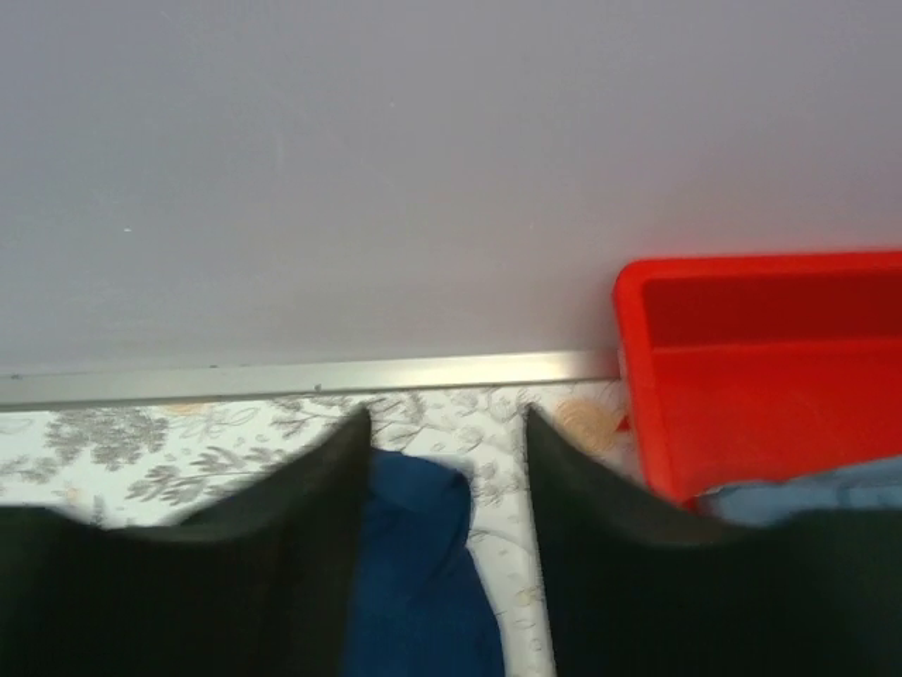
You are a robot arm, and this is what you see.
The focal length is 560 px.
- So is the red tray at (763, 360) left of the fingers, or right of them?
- right
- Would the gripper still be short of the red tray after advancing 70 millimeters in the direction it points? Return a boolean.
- true
